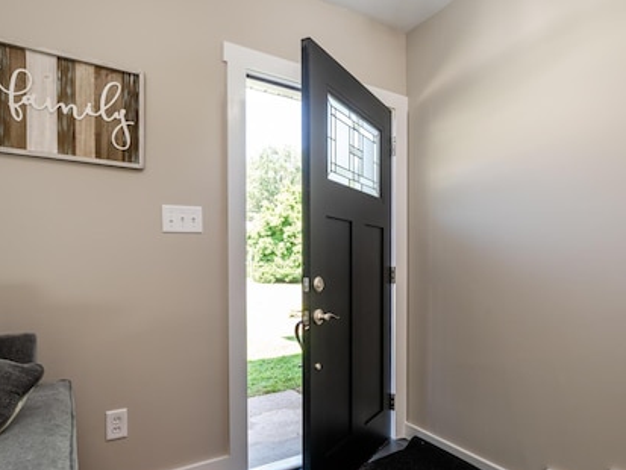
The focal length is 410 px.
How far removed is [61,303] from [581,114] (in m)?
2.18

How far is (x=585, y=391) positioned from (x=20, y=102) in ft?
7.92

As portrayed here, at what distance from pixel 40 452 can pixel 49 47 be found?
147cm

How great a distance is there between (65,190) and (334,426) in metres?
1.45

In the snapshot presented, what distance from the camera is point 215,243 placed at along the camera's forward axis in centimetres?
196

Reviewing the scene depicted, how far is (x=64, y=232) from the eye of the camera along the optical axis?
1.72 m

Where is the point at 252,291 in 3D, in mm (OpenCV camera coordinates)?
(-727, 720, 5265)

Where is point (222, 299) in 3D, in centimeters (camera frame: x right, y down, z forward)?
(-41, 30, 197)

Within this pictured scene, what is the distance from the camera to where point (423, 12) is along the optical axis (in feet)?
7.57

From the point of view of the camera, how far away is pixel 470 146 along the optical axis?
206cm

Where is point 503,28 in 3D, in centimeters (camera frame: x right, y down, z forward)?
(91, -98, 190)

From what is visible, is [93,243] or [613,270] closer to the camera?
[613,270]

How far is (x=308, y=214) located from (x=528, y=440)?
1.41 meters

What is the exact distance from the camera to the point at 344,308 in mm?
1911

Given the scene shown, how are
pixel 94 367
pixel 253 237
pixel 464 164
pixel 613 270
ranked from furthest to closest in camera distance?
pixel 253 237
pixel 464 164
pixel 94 367
pixel 613 270

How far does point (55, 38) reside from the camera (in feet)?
5.63

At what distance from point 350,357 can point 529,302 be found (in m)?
0.86

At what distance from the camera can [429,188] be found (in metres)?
2.30

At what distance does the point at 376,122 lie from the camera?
7.49ft

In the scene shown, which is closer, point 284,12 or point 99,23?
point 99,23

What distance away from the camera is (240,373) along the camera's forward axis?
6.49ft

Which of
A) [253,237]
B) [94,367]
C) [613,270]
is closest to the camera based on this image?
[613,270]
